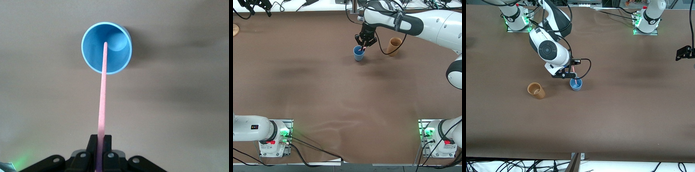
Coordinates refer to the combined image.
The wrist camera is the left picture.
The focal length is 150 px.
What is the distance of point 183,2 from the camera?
278mm

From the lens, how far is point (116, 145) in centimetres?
45.5

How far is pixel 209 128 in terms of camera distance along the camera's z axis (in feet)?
1.251

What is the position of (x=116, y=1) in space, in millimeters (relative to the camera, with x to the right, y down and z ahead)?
(4, -164, 295)

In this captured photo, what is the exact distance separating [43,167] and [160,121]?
34.3cm

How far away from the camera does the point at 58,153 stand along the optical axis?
0.517 meters

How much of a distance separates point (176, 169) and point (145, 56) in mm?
368

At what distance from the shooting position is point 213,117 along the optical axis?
367 mm

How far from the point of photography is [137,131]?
0.421 m

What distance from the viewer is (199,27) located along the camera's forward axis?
0.956 feet

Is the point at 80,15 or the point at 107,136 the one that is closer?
the point at 107,136

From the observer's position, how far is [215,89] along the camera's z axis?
0.338 meters

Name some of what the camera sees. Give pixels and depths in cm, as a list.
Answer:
- pink chopstick (102, 92): 18.9 cm

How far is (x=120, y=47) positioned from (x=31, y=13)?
8.27 inches

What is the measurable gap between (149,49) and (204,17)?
0.367 feet

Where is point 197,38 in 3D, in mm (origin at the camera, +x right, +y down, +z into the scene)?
(163, -94, 299)

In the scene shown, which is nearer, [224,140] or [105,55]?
[105,55]
